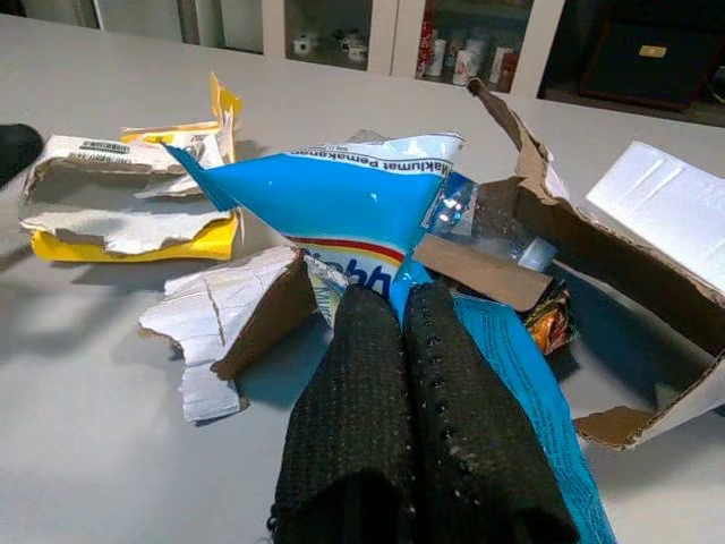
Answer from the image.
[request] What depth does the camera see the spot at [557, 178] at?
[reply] 0.230 m from the camera.
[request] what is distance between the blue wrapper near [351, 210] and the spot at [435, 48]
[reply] Approximately 1.244 m.
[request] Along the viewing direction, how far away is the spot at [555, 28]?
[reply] The spot at [555, 28] sits about 1.043 m away.
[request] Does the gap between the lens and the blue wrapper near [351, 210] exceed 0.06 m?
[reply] Yes.
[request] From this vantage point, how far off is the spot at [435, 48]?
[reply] Close to 1.197 m.
